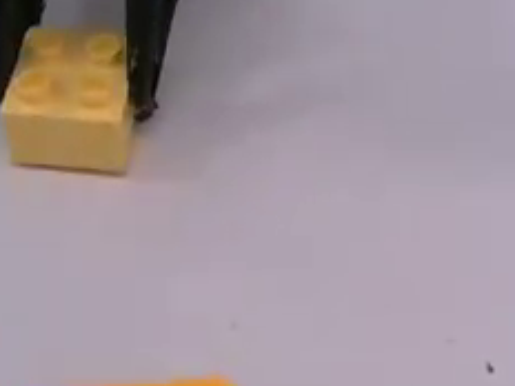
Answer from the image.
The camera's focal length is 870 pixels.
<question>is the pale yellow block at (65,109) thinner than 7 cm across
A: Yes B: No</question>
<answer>A</answer>
